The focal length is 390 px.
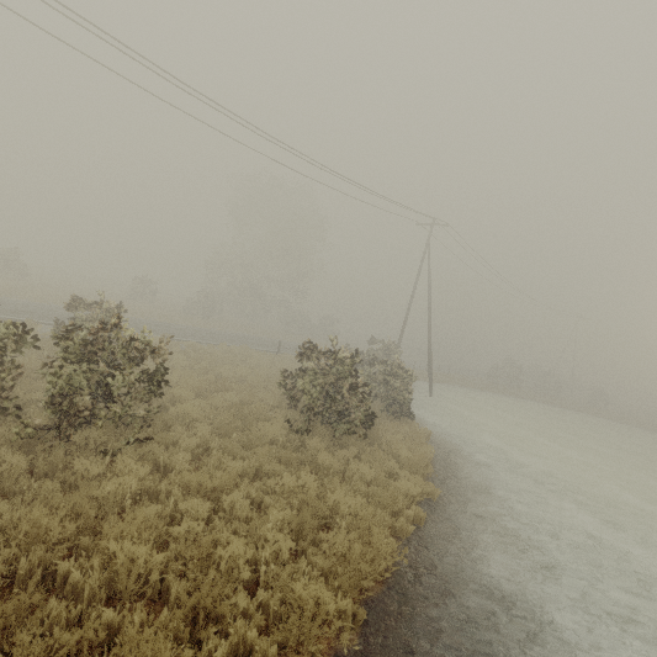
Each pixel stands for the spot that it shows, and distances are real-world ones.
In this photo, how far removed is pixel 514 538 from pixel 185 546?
23.7ft

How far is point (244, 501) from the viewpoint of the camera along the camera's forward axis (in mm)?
6763

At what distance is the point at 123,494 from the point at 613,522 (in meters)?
13.2

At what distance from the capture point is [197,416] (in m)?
10.2

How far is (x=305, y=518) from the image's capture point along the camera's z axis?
6503 millimetres

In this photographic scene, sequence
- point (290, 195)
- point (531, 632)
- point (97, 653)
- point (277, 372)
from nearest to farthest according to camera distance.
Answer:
1. point (97, 653)
2. point (531, 632)
3. point (277, 372)
4. point (290, 195)

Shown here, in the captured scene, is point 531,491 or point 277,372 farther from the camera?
point 277,372

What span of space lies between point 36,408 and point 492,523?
10.7 meters

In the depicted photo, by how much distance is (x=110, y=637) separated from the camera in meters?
4.20

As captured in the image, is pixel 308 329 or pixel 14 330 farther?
pixel 308 329

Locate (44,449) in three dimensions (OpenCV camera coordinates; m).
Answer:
(-4.74, 2.00, 6.65)

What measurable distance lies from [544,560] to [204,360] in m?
14.2

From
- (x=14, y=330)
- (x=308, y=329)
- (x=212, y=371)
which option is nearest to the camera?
(x=14, y=330)

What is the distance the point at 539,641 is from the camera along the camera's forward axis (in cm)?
600

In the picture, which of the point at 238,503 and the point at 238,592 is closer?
the point at 238,592

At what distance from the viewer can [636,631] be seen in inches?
273

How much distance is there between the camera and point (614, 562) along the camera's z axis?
9305 mm

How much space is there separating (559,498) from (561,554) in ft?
14.2

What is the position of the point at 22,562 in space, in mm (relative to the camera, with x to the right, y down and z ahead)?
(-3351, 2550, 4436)

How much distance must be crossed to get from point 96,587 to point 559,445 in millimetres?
23570
